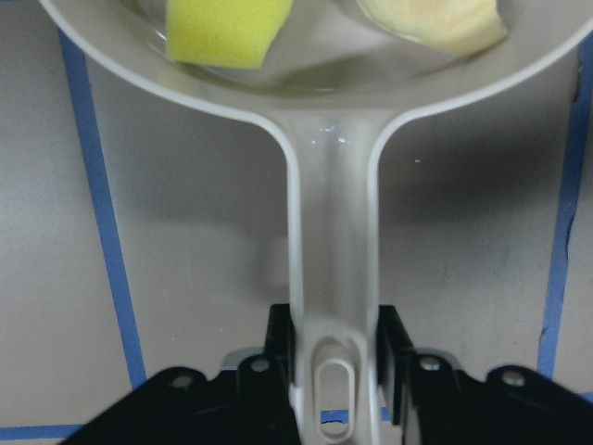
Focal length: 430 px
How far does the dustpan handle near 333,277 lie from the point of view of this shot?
Roughly 6 inches.
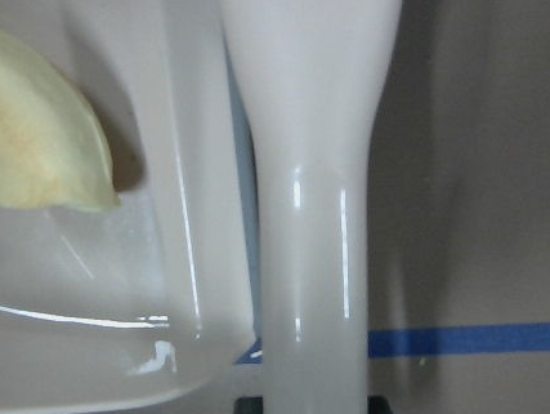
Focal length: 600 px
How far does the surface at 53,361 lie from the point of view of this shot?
Roughly 7 inches.
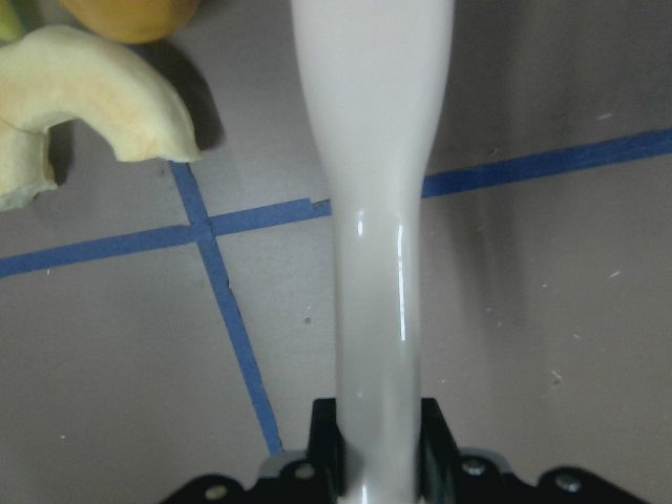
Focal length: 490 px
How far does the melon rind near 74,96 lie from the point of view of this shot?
Roughly 7 inches.
